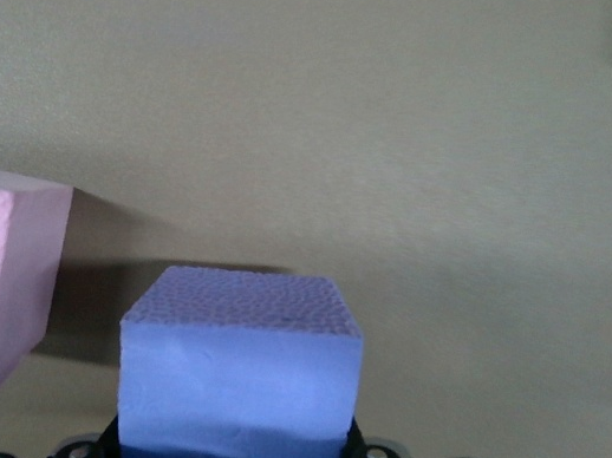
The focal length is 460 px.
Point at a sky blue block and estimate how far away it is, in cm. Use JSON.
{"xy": [242, 361], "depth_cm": 11.3}
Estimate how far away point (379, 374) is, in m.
0.198
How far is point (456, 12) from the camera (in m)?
0.185
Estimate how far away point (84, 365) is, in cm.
17.9
